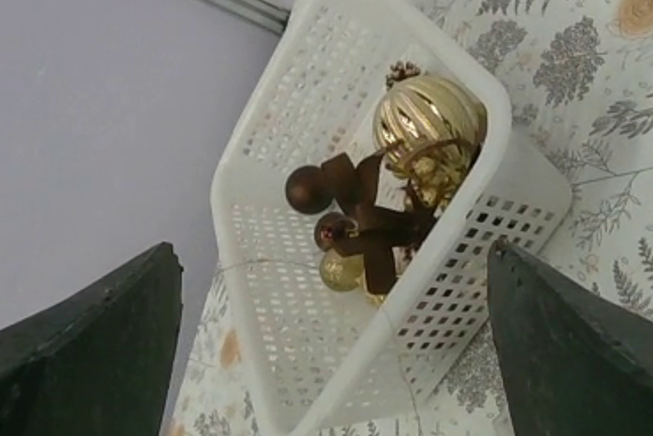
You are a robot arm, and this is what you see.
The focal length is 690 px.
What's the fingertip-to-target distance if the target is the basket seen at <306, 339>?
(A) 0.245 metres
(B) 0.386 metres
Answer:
B
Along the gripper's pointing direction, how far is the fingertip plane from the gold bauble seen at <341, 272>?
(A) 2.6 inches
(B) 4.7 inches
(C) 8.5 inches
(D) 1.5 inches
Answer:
C
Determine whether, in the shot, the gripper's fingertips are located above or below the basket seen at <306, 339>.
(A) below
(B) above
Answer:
B
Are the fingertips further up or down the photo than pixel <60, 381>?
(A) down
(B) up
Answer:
B
